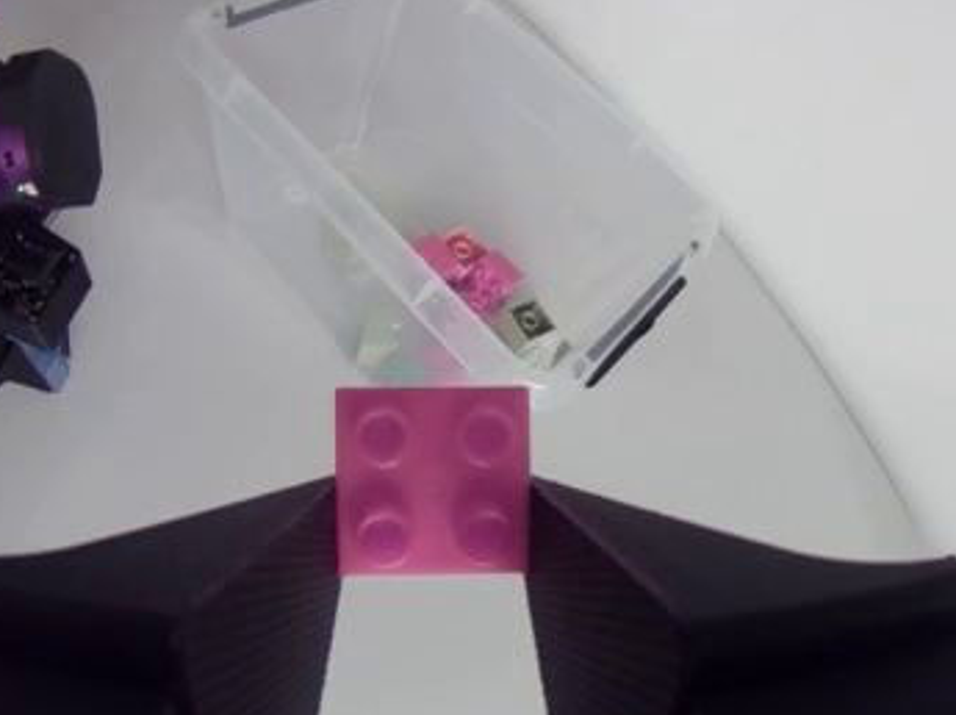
2.4 in wide hole, the pink brick pass or not
Return a boolean.
True
